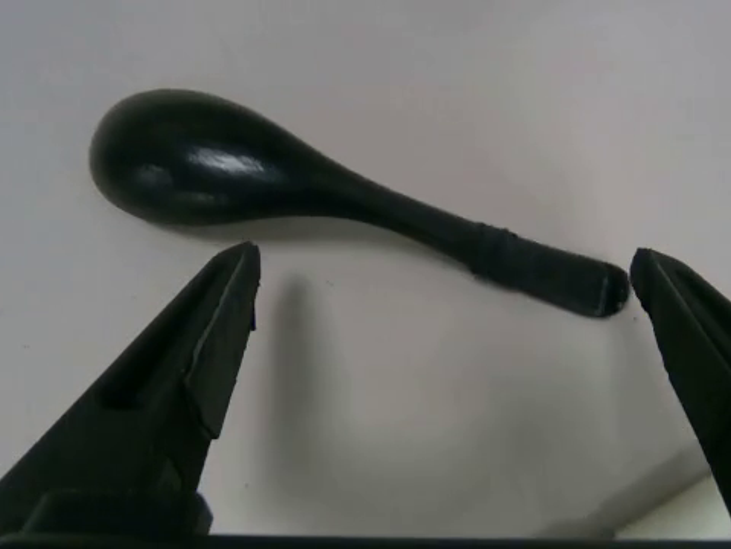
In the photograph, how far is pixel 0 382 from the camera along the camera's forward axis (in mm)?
166

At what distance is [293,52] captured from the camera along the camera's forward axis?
0.650 ft

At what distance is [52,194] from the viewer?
0.18 meters

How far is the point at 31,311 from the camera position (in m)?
0.17

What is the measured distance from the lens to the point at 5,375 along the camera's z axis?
0.17m

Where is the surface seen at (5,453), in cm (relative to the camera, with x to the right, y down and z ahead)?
(-11.0, 5.5, 16.3)

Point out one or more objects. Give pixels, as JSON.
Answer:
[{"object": "counter", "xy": [538, 92]}]

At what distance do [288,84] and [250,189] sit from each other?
61mm

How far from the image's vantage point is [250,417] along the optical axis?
175 mm

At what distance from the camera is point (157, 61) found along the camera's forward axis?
190 mm

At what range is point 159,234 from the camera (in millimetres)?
180

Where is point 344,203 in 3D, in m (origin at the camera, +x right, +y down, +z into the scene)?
(-0.006, -0.023, 0.160)

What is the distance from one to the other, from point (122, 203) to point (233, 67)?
6.9 centimetres

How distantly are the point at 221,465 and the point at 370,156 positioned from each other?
0.394 feet

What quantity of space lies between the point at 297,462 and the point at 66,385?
7.8 cm

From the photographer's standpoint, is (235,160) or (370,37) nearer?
(235,160)
